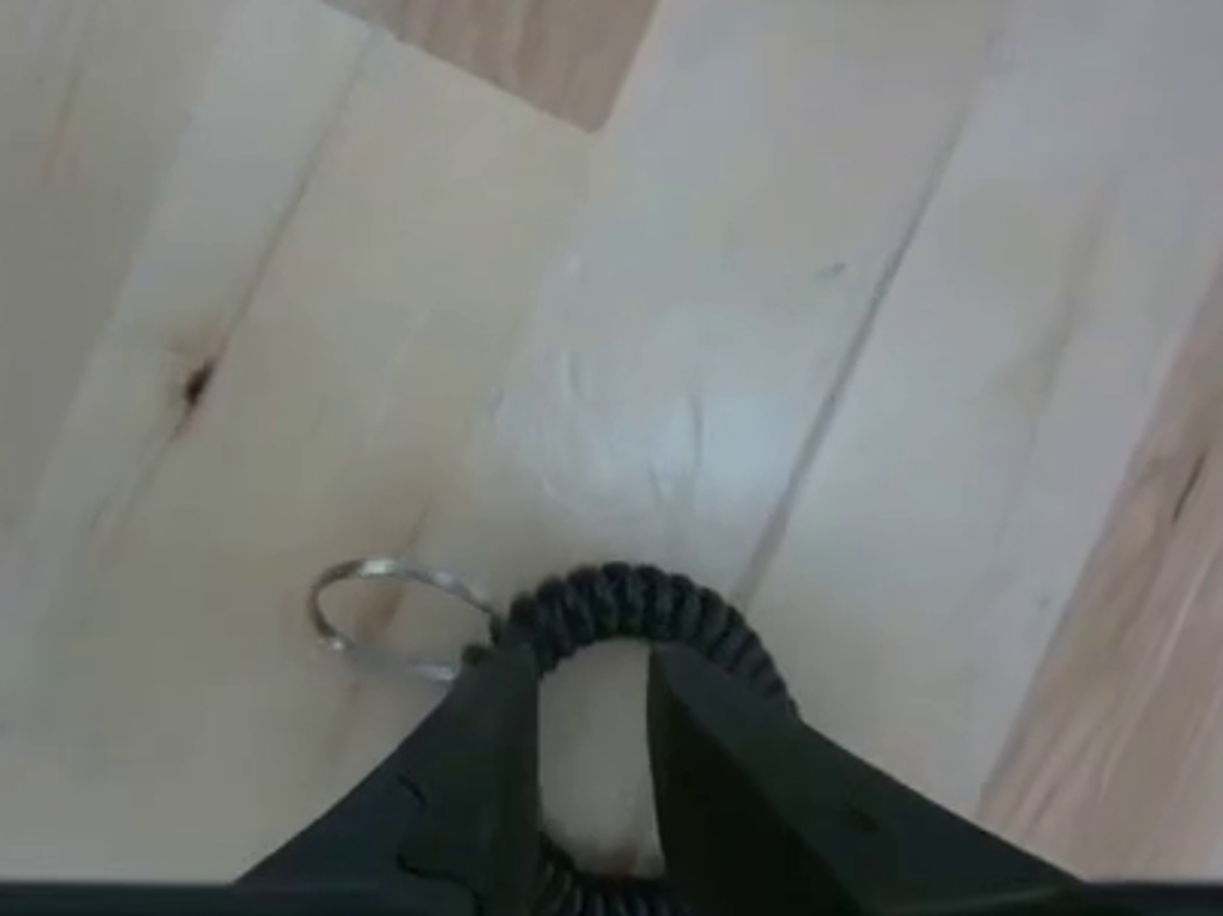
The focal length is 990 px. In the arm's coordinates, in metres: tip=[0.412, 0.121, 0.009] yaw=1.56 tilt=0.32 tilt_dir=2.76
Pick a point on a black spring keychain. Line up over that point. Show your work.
Black spring keychain: at (620, 599)
Spot straight below the gripper: (570, 650)
Error right in the picture ≈ 0.007 m
Error up in the picture ≈ 0.006 m
Picture right, in the arm's axes = (cos(yaw), sin(yaw)) = (cos(1.56), sin(1.56)) = (0.011, 1.000)
Picture up, in the arm's axes = (-sin(yaw), cos(yaw)) = (-1.000, 0.011)
Move = error right × picture right + error up × picture up = 0.007 × (0.011, 1.000) + 0.006 × (-1.000, 0.011) = (-0.006, 0.007) m
Target = tip + move = (0.412, 0.121) + (-0.006, 0.007) = (0.406, 0.128) m
Length of the move = √((-0.006)² + 0.007²) = 0.009 m
Lined up before the move (within 0.02 m)? 0.009 < 0.02, so yes
